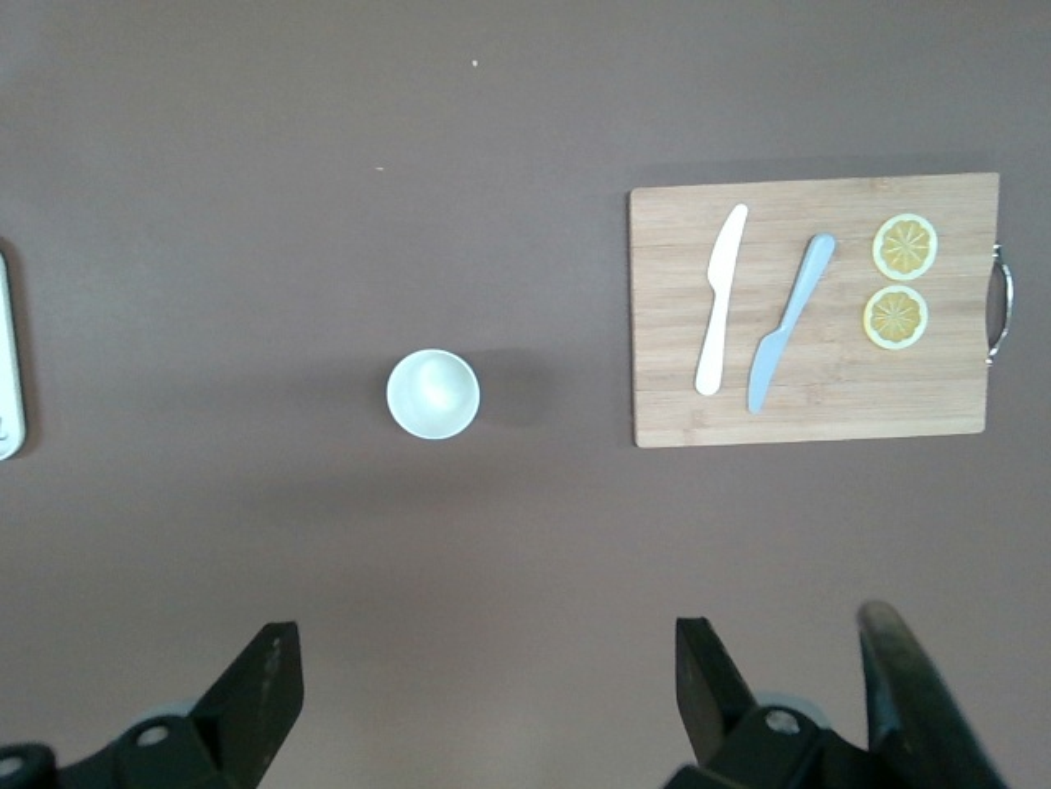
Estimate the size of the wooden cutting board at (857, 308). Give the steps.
Real span ≈ 32.7 cm
Endpoints: (632, 318), (986, 303)
Span in the image = sqrt((986 - 632)^2 + (318 - 303)^2) = 354 px
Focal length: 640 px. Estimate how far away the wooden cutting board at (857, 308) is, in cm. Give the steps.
Distance = focal length * real span / span in the image = 640 * 32.7 / 354 = 59.1 cm
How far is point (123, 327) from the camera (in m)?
0.607
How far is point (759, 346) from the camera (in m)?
0.586
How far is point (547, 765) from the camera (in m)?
0.659
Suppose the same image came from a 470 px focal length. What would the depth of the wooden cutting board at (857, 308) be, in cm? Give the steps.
Distance = focal length * real span / span in the image = 470 * 32.7 / 354 = 43.4 cm
